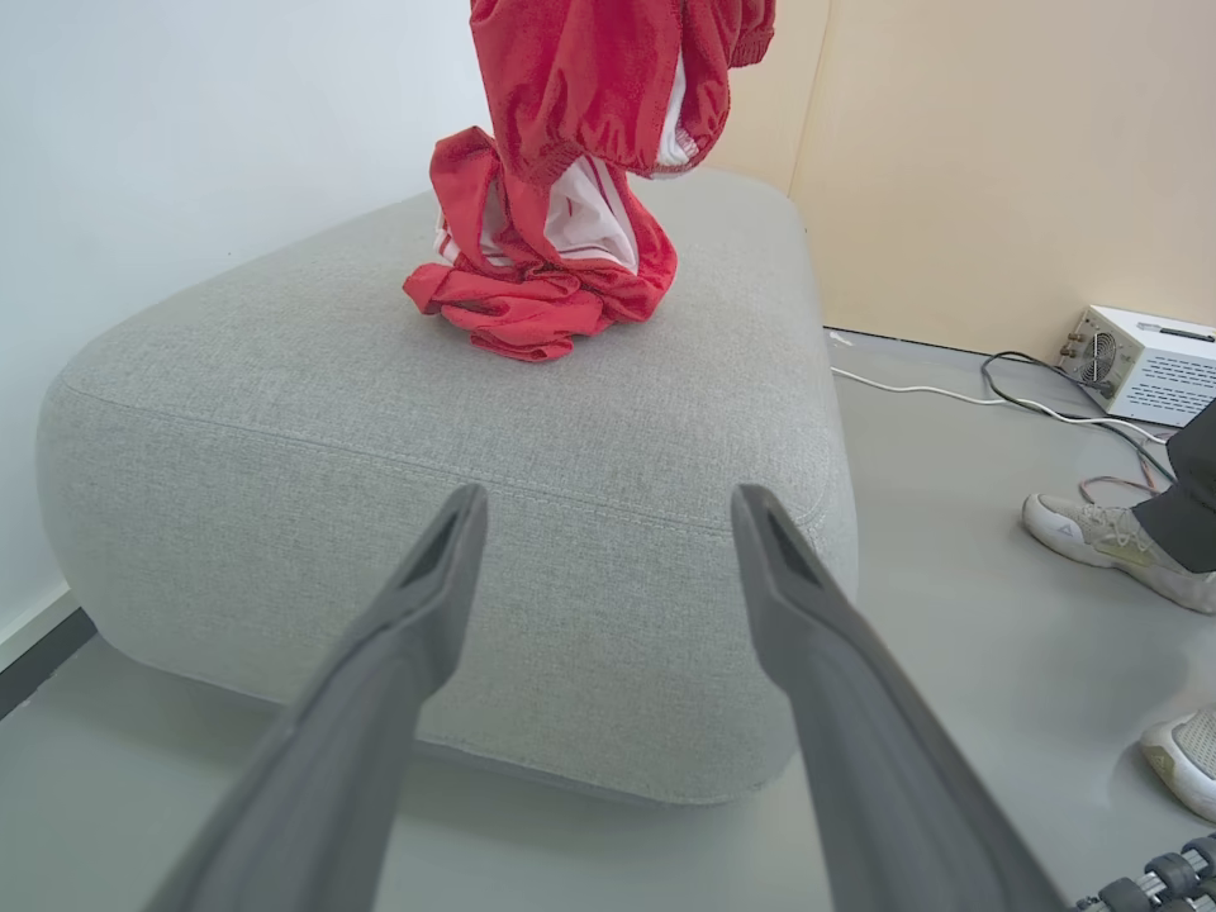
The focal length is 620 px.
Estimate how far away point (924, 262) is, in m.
1.363
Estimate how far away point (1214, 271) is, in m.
1.250
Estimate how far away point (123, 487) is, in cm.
36.7
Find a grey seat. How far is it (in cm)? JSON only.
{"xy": [452, 417], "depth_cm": 36.3}
